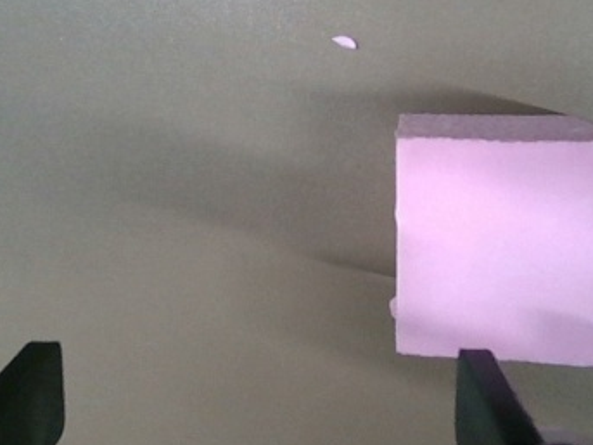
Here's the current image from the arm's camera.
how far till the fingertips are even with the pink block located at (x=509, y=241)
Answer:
Approx. 18 mm.
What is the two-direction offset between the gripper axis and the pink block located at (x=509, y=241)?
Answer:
Right by 65 mm / up by 31 mm.
